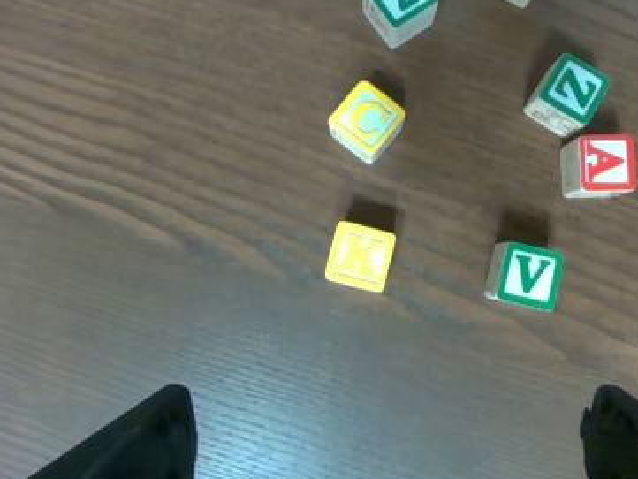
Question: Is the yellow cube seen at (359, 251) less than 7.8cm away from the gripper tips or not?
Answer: Nope.

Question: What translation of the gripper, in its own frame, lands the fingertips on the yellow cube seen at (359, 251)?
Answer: 1.3cm to the left, then 7.1cm down, then 18.0cm forward.

